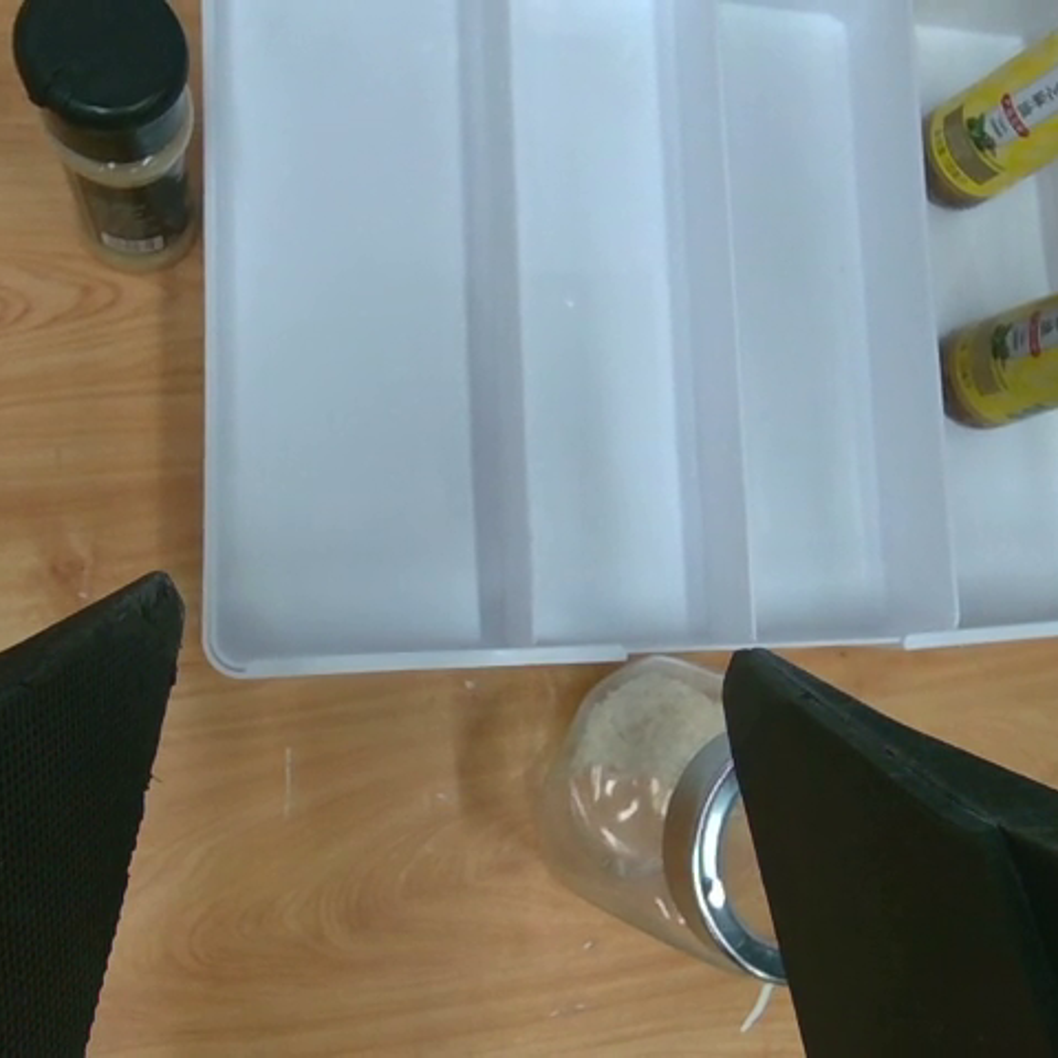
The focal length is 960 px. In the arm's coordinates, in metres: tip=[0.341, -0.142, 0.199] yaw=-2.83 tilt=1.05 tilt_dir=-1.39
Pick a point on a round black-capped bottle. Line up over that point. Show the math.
Round black-capped bottle: pixel (102, 49)
Going straight down, the gripper lands at: (343, 673)
Offset right in the picture ≈ -0.072 m
Offset up in the picture ≈ 0.145 m
Picture right, in the arm's axes = (cos(yaw), sin(yaw)) = (cos(-2.83), sin(-2.83)) = (-0.952, -0.307)
Picture up, in the arm's axes = (-sin(yaw), cos(yaw)) = (0.307, -0.952)
Move = offset right × picture right + offset up × picture up = -0.072 × (-0.952, -0.307) + 0.145 × (0.307, -0.952) = (0.113, -0.116) m
New position = tip + move = (0.341, -0.142) + (0.113, -0.116) = (0.454, -0.258) m
Length of the move = √(0.113² + (-0.116)²) = 0.162 m
Lined up already (within 0.02 m)? 0.162 ≥ 0.02, so no
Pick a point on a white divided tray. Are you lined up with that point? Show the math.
White divided tray: pixel (596, 276)
Going straight down, the gripper lands at: (343, 673)
Offset right in the picture ≈ 0.093 m
Offset up in the picture ≈ 0.153 m
Picture right, in the arm's axes = (cos(yaw), sin(yaw)) = (cos(-2.83), sin(-2.83)) = (-0.952, -0.307)
Picture up, in the arm's axes = (-sin(yaw), cos(yaw)) = (0.307, -0.952)
Move = offset right × picture right + offset up × picture up = 0.093 × (-0.952, -0.307) + 0.153 × (0.307, -0.952) = (-0.042, -0.174) m
New position = tip + move = (0.341, -0.142) + (-0.042, -0.174) = (0.299, -0.316) m
Length of the move = √((-0.042)² + (-0.174)²) = 0.179 m
Lined up (within 0.02 m)? 0.179 ≥ 0.02, so no
